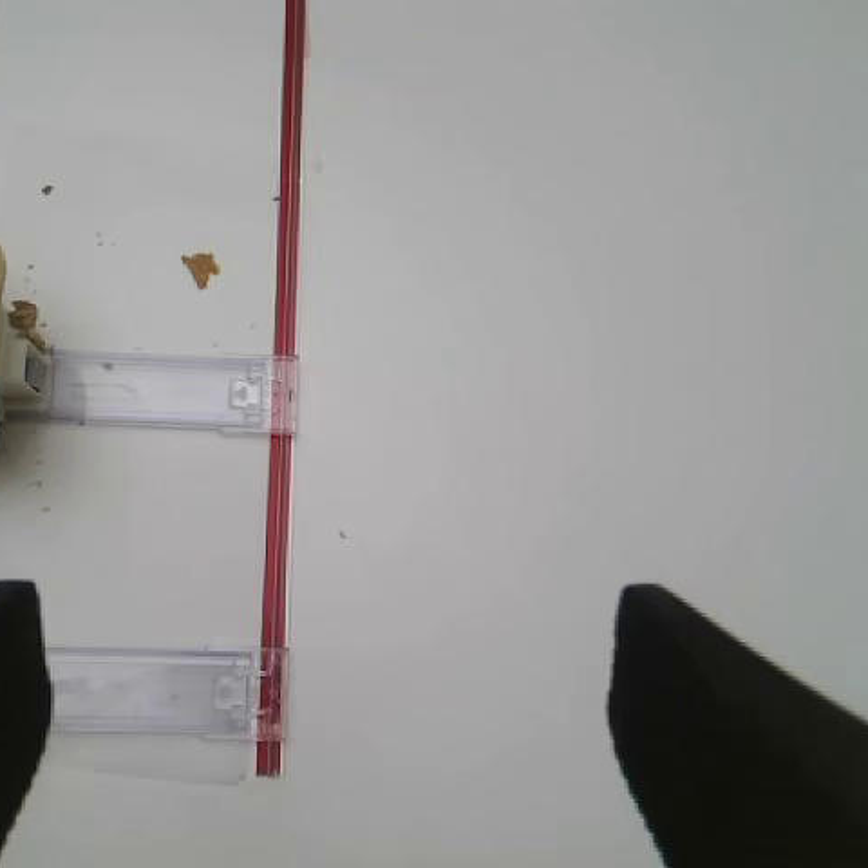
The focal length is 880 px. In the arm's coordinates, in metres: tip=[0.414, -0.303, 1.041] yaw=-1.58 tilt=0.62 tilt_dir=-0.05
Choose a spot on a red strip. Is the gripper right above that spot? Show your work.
Red strip: pixel (275, 613)
Where the gripper would land: (304, 632)
Gap right in the image: about -0.013 m
Gap up in the image: about 0.008 m
Image right, in the arm's axes = (cos(yaw), sin(yaw)) = (cos(-1.58), sin(-1.58)) = (-0.009, -1.000)
Image up, in the arm's axes = (-sin(yaw), cos(yaw)) = (1.000, -0.009)
Move = gap right * image right + gap up * image up = -0.013 * (-0.009, -1.000) + 0.008 * (1.000, -0.009) = (0.008, 0.013) m
New position = tip + move = (0.414, -0.303) + (0.008, 0.013) = (0.422, -0.290) m
Distance to move = sqrt(0.008^2 + 0.013^2) = 0.015 m
Lined up (within 0.02 m)? 0.015 < 0.02, so yes
